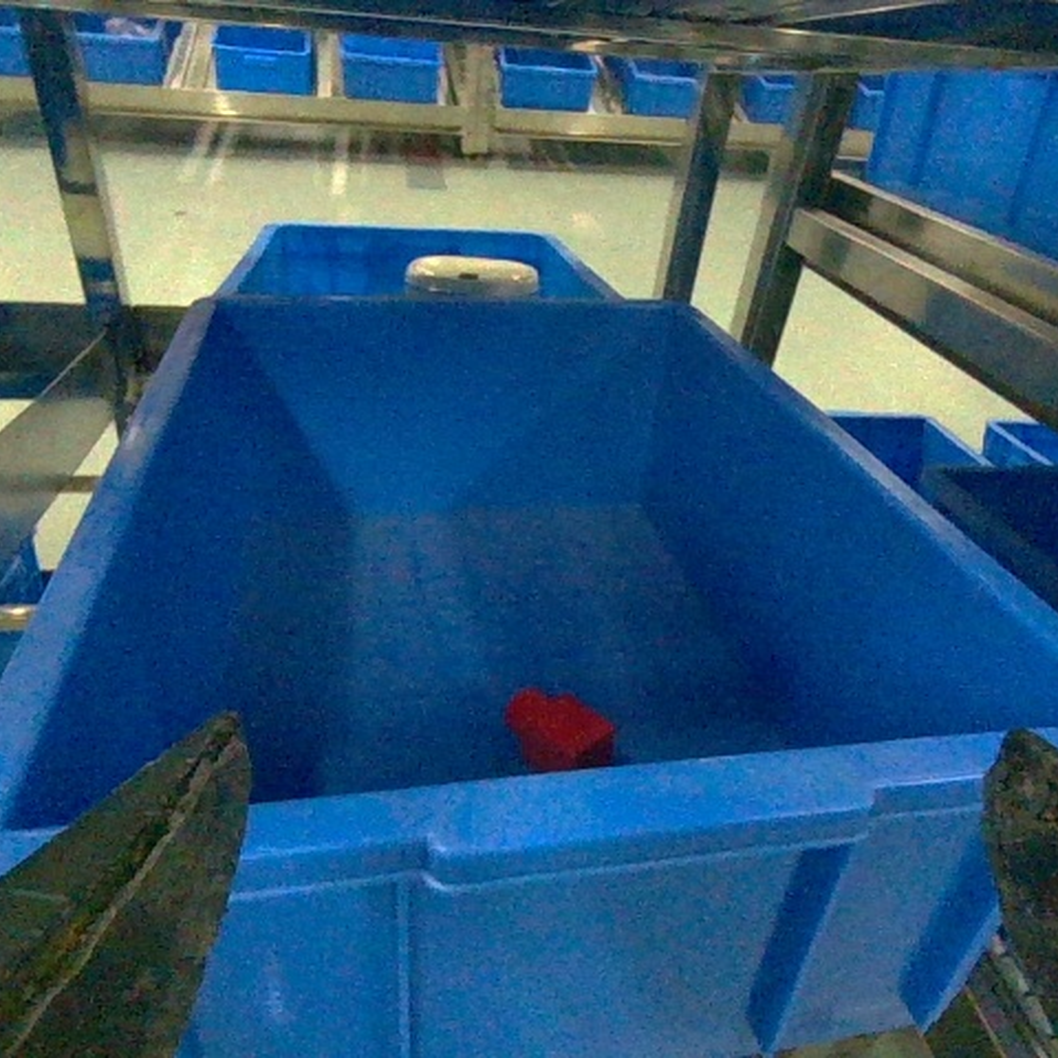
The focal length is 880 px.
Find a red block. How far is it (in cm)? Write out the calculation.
Pixel: (558, 728)
Edge pixels: (510, 730), (616, 730)
Size in pixels = 616 − 510 = 106 px
Physical size ≈ 6.0 cm
Distance = focal length × physical size / size in pixels = 880 × 6.0 / 106 = 49.8 cm
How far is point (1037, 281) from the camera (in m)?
0.671
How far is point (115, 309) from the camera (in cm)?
96.7
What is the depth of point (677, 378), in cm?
64.5
